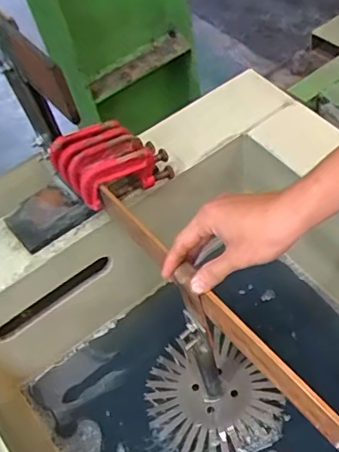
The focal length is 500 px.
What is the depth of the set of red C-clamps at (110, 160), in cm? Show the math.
Edge pixels: (70, 190), (163, 149)
Actual size ≈ 12.0 cm
Apparent size = √((163 − 70)² + (190 − 149)²) = 102 px
Depth = focal length × actual size / apparent size = 500 × 12.0 / 102 = 58.8 cm
